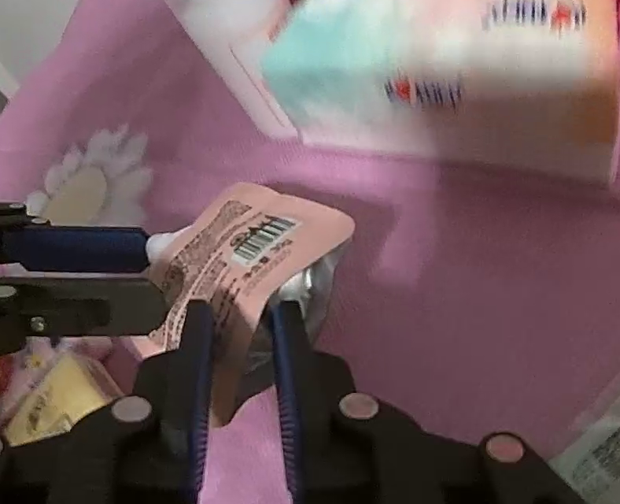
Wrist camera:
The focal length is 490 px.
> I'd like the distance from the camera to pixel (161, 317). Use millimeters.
It's 146 millimeters away.
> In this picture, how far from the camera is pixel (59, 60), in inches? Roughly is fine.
About 18 inches.
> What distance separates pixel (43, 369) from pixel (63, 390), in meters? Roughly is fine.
About 0.02 meters apart.
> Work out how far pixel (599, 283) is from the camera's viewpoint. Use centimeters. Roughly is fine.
The camera is 13 centimeters from pixel (599, 283).
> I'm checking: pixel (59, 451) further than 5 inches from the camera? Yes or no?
no
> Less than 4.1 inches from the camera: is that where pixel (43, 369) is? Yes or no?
no
